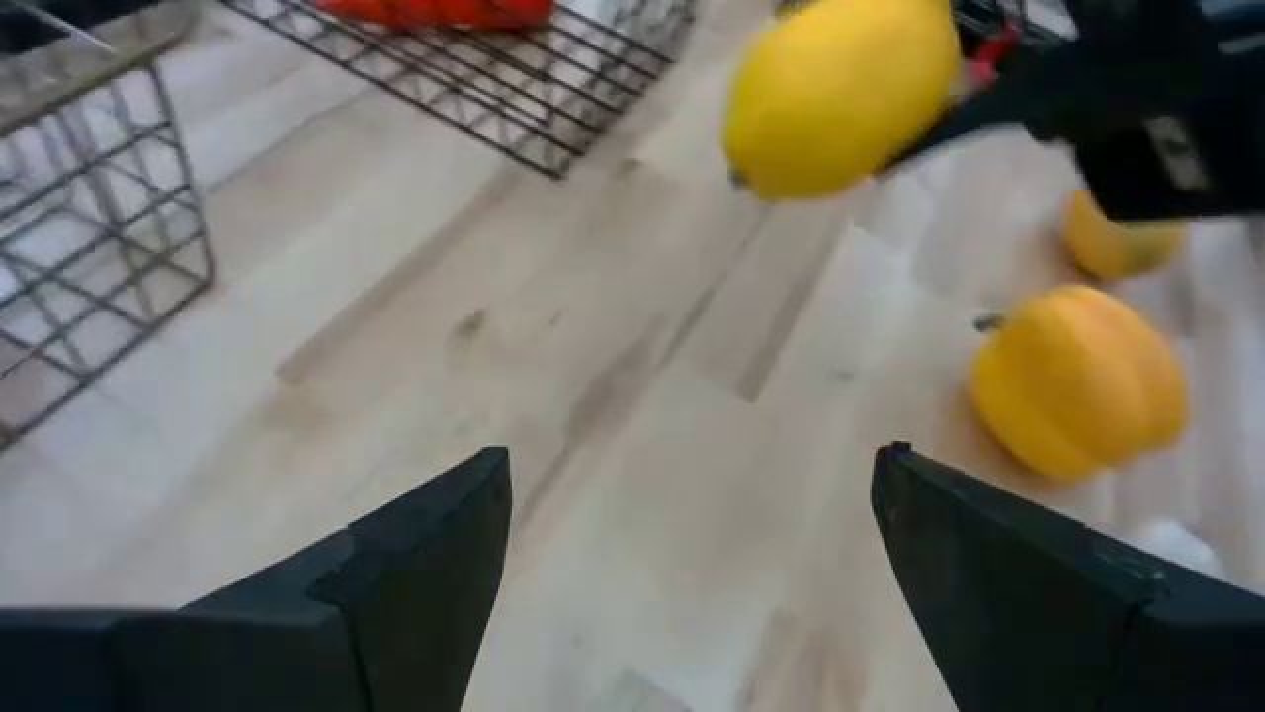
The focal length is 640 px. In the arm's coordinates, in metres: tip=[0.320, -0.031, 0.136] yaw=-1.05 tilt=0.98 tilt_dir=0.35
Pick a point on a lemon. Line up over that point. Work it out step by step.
Lemon: pixel (841, 89)
Going straight down, the gripper lands at: (566, 646)
Gap right in the picture: about 0.034 m
Gap up in the picture: about 0.093 m
Picture right, in the arm's axes = (cos(yaw), sin(yaw)) = (cos(-1.05), sin(-1.05)) = (0.498, -0.867)
Picture up, in the arm's axes = (-sin(yaw), cos(yaw)) = (0.867, 0.498)
Move = gap right * picture right + gap up * picture up = 0.034 * (0.498, -0.867) + 0.093 * (0.867, 0.498) = (0.098, 0.017) m
Target = tip + move = (0.320, -0.031) + (0.098, 0.017) = (0.418, -0.014) m
Length of the move = sqrt(0.098^2 + 0.017^2) = 0.099 m
Lined up already (within 0.02 m)? 0.099 >= 0.02, so no
